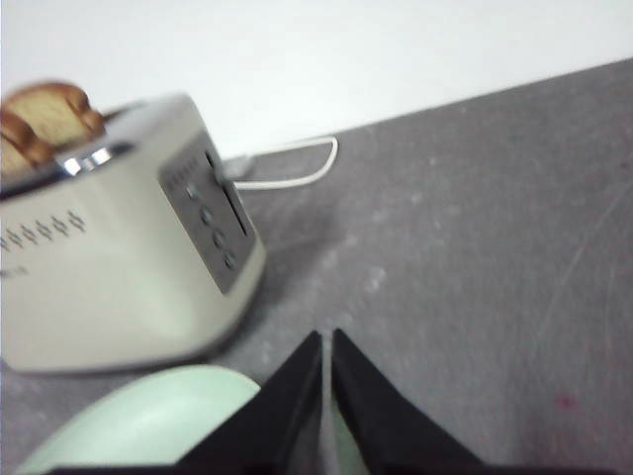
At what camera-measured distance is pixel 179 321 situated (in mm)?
332

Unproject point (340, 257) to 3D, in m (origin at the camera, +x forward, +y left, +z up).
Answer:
(0.429, -0.016, -0.021)

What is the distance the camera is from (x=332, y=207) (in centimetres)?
52.5

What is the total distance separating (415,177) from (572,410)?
1.077ft

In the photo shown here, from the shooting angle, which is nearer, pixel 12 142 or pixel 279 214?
pixel 12 142

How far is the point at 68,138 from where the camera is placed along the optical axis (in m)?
0.37

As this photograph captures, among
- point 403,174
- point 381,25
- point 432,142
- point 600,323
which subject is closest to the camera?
point 600,323

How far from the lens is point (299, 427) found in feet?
0.27

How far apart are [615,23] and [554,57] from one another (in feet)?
0.27

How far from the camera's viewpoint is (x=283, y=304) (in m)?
0.40

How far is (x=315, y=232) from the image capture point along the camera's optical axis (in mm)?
489

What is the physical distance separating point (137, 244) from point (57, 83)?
0.18 metres

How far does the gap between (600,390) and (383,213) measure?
0.893 feet

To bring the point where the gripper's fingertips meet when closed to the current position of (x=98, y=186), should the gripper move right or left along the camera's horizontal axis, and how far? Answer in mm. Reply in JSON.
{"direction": "left", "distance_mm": 141}

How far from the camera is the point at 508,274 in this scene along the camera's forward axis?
0.34 meters

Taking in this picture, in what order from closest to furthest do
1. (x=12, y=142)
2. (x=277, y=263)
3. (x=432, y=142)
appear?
(x=12, y=142), (x=277, y=263), (x=432, y=142)

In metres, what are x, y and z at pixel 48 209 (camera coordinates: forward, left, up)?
(0.284, 0.175, 0.017)

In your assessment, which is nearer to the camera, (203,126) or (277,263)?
(203,126)

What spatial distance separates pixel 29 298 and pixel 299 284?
21.2 cm

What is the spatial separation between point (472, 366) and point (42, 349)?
0.34 m

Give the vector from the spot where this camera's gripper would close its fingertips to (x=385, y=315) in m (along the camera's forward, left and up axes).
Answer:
(0.219, -0.046, -0.031)

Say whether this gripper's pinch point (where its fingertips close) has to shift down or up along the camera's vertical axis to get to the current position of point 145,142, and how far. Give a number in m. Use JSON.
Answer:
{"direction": "up", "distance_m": 0.091}

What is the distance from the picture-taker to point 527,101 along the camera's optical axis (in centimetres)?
60.5

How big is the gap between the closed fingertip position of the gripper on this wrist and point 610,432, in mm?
183

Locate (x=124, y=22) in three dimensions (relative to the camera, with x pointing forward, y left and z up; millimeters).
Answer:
(715, 319, 341)

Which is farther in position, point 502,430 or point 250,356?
point 250,356

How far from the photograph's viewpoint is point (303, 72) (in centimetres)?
71.4
